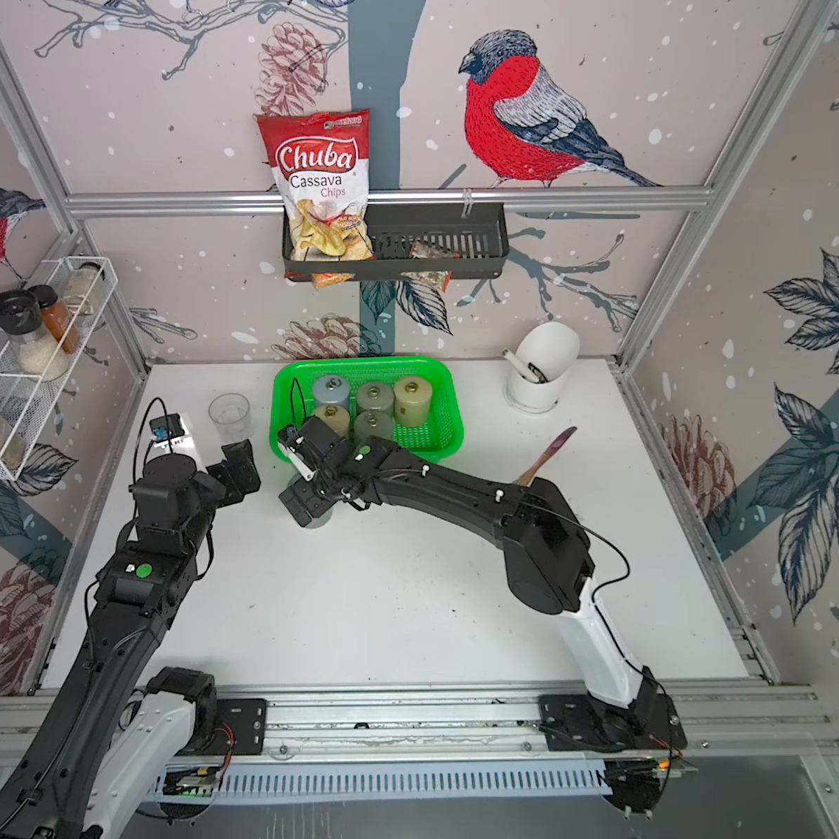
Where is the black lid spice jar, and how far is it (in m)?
(18, 313), 0.687 m
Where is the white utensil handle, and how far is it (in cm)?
(525, 371), 106.1 cm
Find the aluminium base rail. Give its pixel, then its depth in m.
(400, 724), 0.757 m
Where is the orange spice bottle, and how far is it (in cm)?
(55, 316), 76.3 cm
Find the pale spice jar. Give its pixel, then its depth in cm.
(80, 282), 87.5 cm
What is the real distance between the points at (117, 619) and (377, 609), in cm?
47.7
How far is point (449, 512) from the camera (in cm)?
58.5
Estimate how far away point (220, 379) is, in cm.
121.4
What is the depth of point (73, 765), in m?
0.412
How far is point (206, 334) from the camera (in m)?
1.217
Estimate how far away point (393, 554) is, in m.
0.916
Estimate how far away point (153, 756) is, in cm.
55.4
